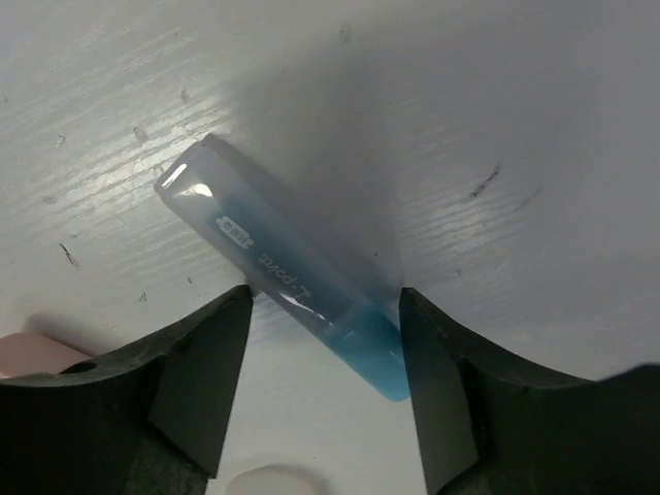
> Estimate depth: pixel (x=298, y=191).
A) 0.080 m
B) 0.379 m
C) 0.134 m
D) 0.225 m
C
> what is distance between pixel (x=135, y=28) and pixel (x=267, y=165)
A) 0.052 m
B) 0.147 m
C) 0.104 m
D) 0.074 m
A
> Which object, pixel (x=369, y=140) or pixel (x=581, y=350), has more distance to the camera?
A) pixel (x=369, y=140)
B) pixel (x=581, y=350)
B
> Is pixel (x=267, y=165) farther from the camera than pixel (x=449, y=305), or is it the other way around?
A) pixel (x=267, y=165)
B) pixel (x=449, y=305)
B
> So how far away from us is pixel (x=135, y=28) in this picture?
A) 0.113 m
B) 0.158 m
A
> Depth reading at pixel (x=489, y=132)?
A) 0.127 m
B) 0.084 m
A
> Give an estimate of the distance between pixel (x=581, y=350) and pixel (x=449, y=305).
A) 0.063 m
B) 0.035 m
A
